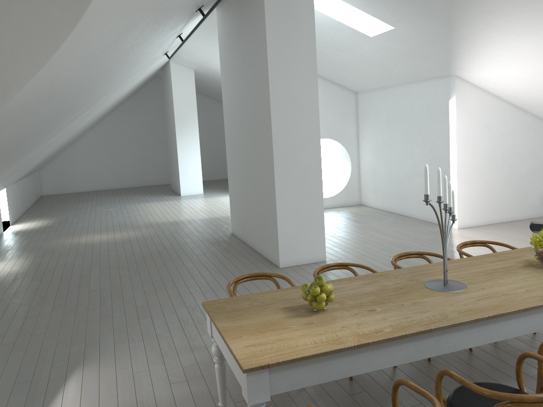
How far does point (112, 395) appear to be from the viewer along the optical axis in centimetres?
375

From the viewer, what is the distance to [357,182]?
38.0ft

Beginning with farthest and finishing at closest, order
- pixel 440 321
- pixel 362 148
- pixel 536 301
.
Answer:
pixel 362 148
pixel 536 301
pixel 440 321

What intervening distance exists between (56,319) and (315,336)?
378 centimetres

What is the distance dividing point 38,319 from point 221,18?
5.64m

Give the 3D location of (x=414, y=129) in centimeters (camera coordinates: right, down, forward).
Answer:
(273, -142, 938)

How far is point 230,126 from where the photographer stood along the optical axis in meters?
8.61

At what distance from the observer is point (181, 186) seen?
15167 millimetres

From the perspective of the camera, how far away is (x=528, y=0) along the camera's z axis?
5.27 metres

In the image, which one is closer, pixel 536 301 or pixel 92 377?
pixel 536 301

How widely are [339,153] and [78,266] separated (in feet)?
64.9

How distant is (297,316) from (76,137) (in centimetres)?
1494

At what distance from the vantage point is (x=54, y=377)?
407cm

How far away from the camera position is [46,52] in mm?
2661

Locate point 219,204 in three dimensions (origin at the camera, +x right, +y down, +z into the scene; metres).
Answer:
(-1.39, 0.02, 13.04)

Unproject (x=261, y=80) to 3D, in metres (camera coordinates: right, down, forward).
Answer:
(-0.13, -1.69, 6.72)

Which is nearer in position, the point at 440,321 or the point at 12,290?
the point at 440,321

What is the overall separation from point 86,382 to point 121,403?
0.51 metres

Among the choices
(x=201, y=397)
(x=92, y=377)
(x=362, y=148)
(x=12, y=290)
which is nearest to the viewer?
(x=201, y=397)

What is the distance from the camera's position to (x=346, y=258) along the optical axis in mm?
7098

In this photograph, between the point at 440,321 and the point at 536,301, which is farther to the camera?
the point at 536,301

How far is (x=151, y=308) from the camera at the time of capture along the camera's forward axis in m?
5.54

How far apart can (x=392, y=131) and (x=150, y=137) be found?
11.2 m
